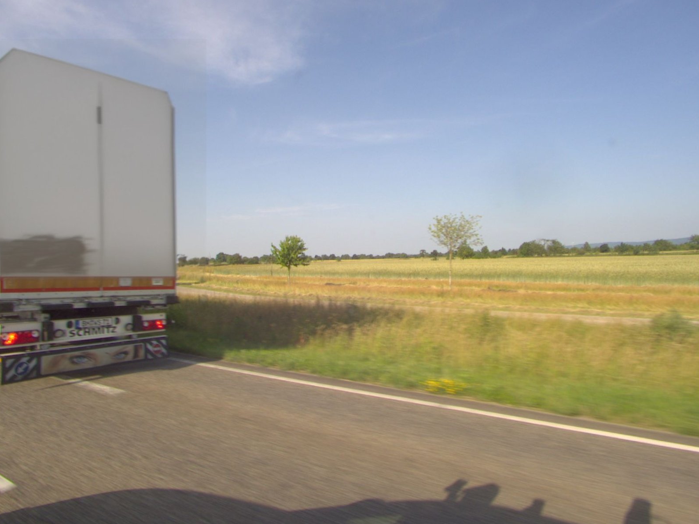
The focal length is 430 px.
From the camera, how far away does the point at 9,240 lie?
5132mm

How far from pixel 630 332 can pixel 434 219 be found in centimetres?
1624

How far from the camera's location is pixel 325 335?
9008 millimetres

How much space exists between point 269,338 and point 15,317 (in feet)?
16.1

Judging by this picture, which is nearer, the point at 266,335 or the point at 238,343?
the point at 238,343

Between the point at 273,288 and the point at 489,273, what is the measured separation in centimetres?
2186

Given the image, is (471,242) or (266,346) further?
(471,242)

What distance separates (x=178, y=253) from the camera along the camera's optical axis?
7.12 meters

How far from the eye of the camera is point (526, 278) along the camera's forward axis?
40.3 m

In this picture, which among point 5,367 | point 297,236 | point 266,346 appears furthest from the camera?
point 297,236

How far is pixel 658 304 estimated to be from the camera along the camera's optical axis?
18.5 metres

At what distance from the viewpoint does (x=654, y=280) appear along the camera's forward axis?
32.9 meters

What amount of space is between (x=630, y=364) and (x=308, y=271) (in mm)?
59184

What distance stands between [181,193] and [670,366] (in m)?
8.29

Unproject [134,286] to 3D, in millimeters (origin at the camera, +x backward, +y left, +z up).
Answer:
(-6477, 3274, -351)

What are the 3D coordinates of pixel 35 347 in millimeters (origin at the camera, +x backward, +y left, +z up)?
(-5644, 4197, -1103)

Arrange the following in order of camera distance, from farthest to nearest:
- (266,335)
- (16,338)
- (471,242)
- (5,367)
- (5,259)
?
(471,242)
(266,335)
(5,367)
(16,338)
(5,259)

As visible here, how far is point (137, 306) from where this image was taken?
6747 mm

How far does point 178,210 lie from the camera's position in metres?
7.16

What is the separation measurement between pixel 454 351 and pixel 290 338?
351cm

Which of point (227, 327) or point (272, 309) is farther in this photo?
point (272, 309)

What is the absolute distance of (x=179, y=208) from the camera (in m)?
7.14

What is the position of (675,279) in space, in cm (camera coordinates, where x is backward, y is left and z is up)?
(-3207, -2366, -122)
